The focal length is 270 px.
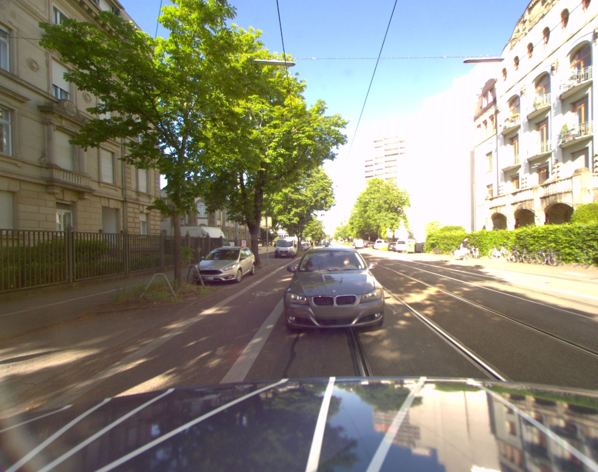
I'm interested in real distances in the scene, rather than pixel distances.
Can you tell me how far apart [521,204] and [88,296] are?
85.3 ft

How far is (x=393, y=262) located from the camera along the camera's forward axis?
63.7 feet

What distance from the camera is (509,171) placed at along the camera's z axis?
22562 mm

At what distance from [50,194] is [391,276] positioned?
58.8 ft

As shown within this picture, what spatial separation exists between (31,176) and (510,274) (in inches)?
941

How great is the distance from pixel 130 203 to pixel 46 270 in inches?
525

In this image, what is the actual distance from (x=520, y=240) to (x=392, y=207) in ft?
104

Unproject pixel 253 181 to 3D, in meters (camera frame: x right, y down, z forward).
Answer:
(-2.42, -3.14, 16.23)

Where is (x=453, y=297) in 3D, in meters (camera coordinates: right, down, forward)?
(4.44, 1.75, 7.06)

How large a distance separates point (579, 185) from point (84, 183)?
2960 centimetres

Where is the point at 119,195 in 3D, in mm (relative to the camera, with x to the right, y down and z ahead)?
(-12313, -2801, 20854)

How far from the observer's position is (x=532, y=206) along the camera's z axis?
17.9 m

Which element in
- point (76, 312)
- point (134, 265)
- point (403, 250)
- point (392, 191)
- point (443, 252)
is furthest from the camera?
point (392, 191)

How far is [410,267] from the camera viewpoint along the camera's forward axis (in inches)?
605

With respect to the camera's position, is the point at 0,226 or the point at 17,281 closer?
the point at 17,281

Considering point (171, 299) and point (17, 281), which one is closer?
point (171, 299)

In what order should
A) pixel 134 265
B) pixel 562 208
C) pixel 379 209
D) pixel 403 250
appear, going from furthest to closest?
pixel 379 209 > pixel 403 250 > pixel 562 208 > pixel 134 265

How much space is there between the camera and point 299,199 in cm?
3577

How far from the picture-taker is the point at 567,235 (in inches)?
437

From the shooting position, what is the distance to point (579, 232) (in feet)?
34.5

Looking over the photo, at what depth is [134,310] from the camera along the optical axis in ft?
23.9

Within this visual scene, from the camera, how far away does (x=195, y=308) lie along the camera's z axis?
301 inches

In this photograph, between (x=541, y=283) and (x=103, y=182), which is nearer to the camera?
(x=541, y=283)
